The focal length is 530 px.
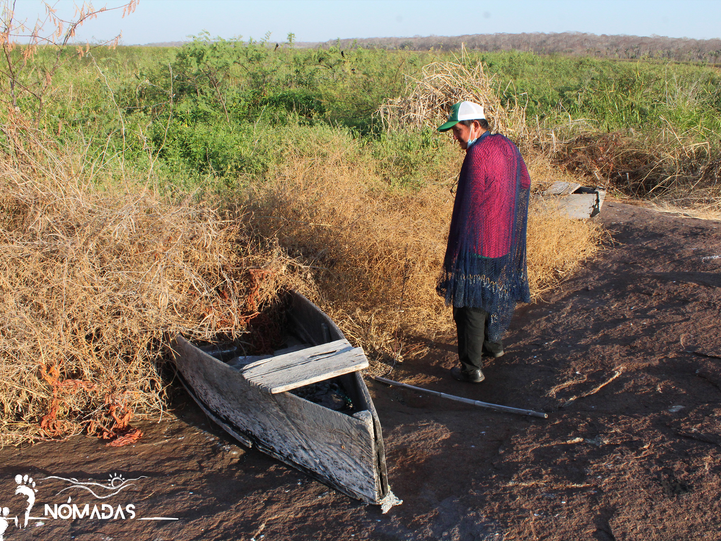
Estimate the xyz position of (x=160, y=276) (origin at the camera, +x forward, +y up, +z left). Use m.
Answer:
(3.47, -0.04, 1.31)

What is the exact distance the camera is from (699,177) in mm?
7123

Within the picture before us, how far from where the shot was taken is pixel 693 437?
2.42 meters

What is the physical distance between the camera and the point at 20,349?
316 centimetres

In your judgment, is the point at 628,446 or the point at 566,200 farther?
the point at 566,200

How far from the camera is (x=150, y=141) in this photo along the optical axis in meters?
7.76

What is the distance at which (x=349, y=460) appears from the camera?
2.39 metres

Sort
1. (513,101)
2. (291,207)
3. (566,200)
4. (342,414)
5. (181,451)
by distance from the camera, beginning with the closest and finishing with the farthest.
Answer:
(342,414), (181,451), (291,207), (566,200), (513,101)

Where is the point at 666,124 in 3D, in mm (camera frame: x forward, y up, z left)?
(8447, 2382, -4988)

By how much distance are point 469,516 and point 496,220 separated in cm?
165

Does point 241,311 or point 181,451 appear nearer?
point 181,451

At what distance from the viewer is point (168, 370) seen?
3.81 m

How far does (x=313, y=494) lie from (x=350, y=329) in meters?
1.81

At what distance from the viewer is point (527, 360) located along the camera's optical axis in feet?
12.0

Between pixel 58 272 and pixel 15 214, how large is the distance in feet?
3.50

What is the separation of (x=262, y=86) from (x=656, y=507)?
1013cm

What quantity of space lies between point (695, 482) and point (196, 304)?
3004 mm

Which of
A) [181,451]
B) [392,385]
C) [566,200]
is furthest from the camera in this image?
[566,200]

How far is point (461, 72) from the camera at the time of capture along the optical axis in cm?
950

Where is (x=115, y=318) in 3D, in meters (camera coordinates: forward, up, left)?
(3.39, -0.31, 1.56)

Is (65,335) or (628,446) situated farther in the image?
(65,335)

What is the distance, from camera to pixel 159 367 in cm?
370

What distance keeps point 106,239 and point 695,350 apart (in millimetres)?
3827
